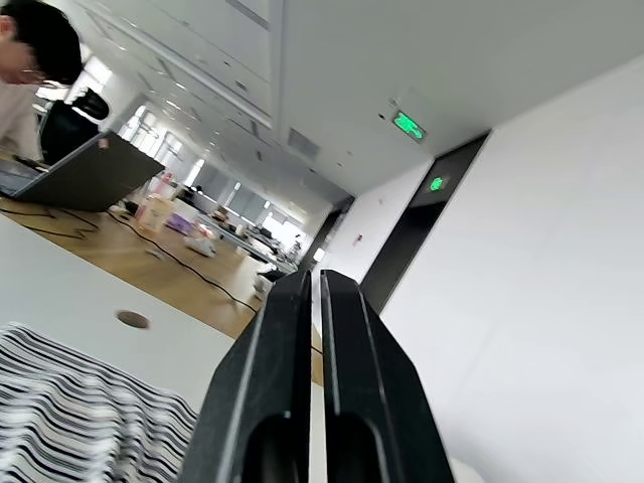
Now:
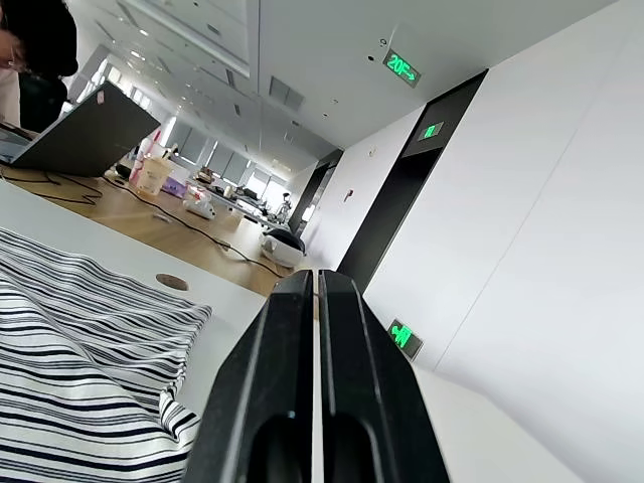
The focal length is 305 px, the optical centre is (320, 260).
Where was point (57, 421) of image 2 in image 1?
out of view
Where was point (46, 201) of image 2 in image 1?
[33, 234]
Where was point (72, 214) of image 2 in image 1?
[56, 248]
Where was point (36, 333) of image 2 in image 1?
out of view
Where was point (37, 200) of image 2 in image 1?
[24, 233]
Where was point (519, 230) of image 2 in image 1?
[521, 287]
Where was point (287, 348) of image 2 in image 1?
on the gripper
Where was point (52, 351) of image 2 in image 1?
out of view
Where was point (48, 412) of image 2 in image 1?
out of view
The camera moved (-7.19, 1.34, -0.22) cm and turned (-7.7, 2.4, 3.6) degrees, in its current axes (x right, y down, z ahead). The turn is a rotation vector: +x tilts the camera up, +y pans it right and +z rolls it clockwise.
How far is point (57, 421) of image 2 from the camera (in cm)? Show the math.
Same point in image 1: out of view, so can't triangulate
Estimated depth ≈ 17.3 cm
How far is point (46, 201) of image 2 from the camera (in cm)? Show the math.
Same point in image 1: (33, 234)
Lens distortion: small
Corrected for the turn = (33, 234) rotated by (7.7, -2.4, -3.6) degrees = (0, 210)
Parallax in x = 0 - 46 = -46 px
Pixels from centre = 0 - 320 = -320 px
Depth = (focal length · move right - pixels from centre · move ahead) / parallax = (305 · (-7.19) - (-320) · (-0.22)) / (-46) = (-2192.95 - 70.4) / (-46) = -2263.35 / (-46) = 49.2 cm
